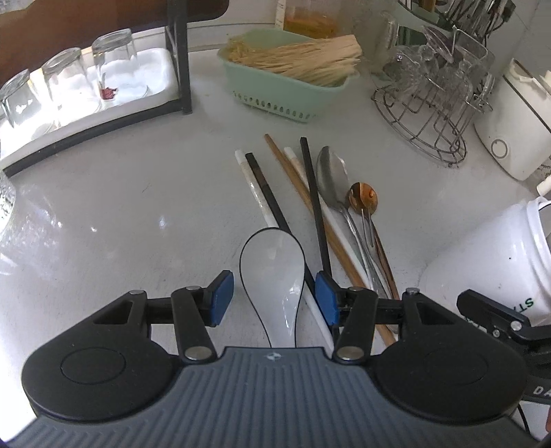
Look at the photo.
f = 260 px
### Which of these two is further from the camera: the white ceramic spoon at (271, 269), the metal spoon at (331, 176)? Tell me briefly.
the metal spoon

### Which of these two is further from the camera: the small brown spoon at (363, 198), pixel (490, 164)? Tell me briefly.
pixel (490, 164)

### Which of these two is further from the camera: the grey counter at (137, 214), pixel (125, 73)? Tell me briefly.
pixel (125, 73)

### Which of these two is further from the camera: pixel (144, 375), pixel (420, 262)? Tell me briefly.
pixel (420, 262)

